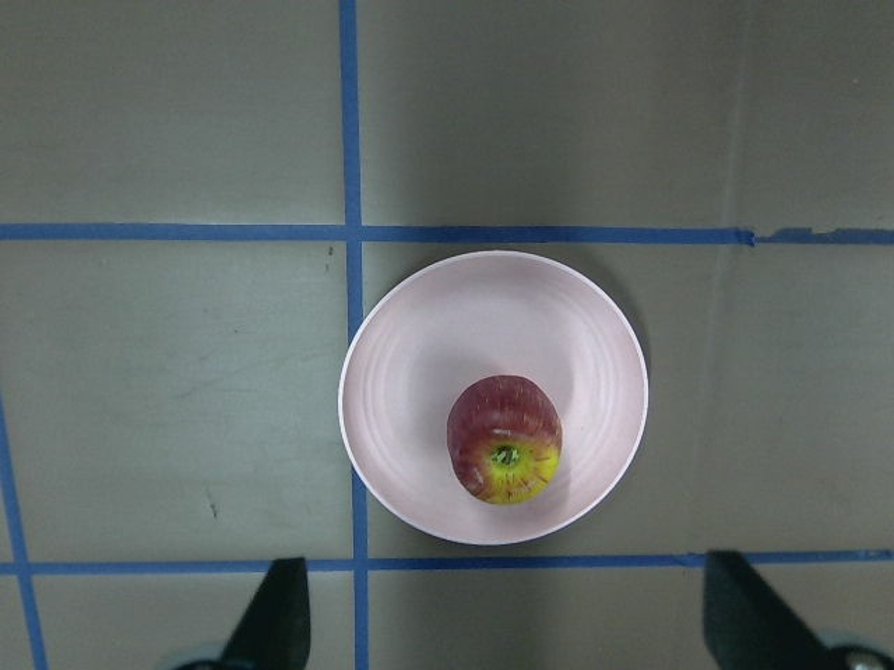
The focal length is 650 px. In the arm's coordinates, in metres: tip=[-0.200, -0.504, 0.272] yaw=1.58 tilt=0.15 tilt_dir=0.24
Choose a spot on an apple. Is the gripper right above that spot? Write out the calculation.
Apple: pixel (504, 426)
Where the gripper would land: (455, 322)
Gap right in the image ~ 0.026 m
Gap up in the image ~ -0.046 m
Image right, in the arm's axes = (cos(yaw), sin(yaw)) = (cos(1.58), sin(1.58)) = (-0.009, 1.000)
Image up, in the arm's axes = (-sin(yaw), cos(yaw)) = (-1.000, -0.009)
Move = gap right * image right + gap up * image up = 0.026 * (-0.009, 1.000) + (-0.046) * (-1.000, -0.009) = (0.046, 0.026) m
Target = tip + move = (-0.200, -0.504) + (0.046, 0.026) = (-0.154, -0.478) m
Length of the move = sqrt(0.046**2 + 0.026**2) = 0.053 m
Lined up (within 0.02 m)? 0.053 >= 0.02, so no
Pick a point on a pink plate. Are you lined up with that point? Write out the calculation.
Pink plate: pixel (479, 314)
Where the gripper would land: (455, 322)
Gap right in the image ~ 0.016 m
Gap up in the image ~ 0.005 m
Image right, in the arm's axes = (cos(yaw), sin(yaw)) = (cos(1.58), sin(1.58)) = (-0.009, 1.000)
Image up, in the arm's axes = (-sin(yaw), cos(yaw)) = (-1.000, -0.009)
Move = gap right * image right + gap up * image up = 0.016 * (-0.009, 1.000) + 0.005 * (-1.000, -0.009) = (-0.005, 0.016) m
Target = tip + move = (-0.200, -0.504) + (-0.005, 0.016) = (-0.205, -0.488) m
Length of the move = sqrt((-0.005)**2 + 0.016**2) = 0.017 m
Lined up (within 0.02 m)? 0.017 < 0.02, so yes
